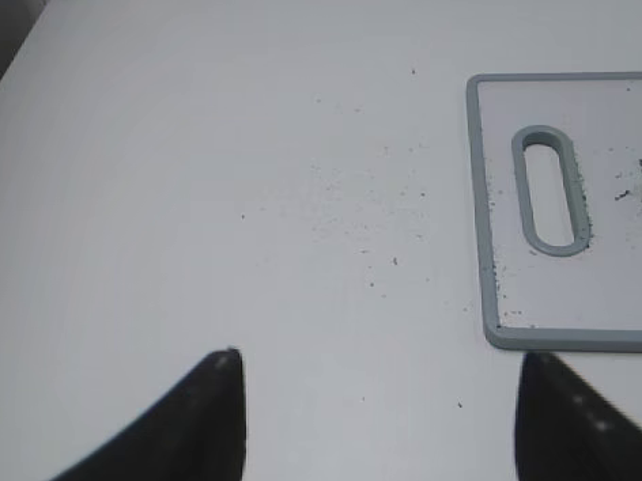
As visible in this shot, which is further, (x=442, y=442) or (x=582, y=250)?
(x=582, y=250)

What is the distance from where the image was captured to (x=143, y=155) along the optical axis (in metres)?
0.486

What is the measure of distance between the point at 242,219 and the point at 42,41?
11.03 inches

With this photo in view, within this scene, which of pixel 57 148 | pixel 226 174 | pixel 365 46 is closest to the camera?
pixel 226 174

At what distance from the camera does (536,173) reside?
1.422 ft

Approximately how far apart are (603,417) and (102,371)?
33.4 cm

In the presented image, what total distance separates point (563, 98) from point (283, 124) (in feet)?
0.669

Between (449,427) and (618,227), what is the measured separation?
0.163 m

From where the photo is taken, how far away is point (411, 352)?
1.205 ft

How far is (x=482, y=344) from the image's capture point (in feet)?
1.199

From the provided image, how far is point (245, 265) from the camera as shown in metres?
0.416

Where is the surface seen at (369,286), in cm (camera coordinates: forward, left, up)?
(39.7, -2.9, -2.7)

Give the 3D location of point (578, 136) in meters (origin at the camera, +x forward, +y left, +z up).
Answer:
(0.444, -0.176, 0.071)

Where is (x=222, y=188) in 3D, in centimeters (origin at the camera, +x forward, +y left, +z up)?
(45.8, 6.7, 3.6)

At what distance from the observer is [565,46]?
1.682 feet

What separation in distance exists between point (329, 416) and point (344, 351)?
38mm

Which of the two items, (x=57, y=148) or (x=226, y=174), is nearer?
(x=226, y=174)

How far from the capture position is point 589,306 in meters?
0.365

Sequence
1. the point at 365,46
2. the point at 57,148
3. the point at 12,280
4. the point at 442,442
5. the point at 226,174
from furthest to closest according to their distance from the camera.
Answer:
the point at 365,46 → the point at 57,148 → the point at 226,174 → the point at 12,280 → the point at 442,442

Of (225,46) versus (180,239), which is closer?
(180,239)

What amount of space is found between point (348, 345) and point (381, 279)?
0.157 feet

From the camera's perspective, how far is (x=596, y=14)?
534 mm

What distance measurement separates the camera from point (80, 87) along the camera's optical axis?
54.0 centimetres
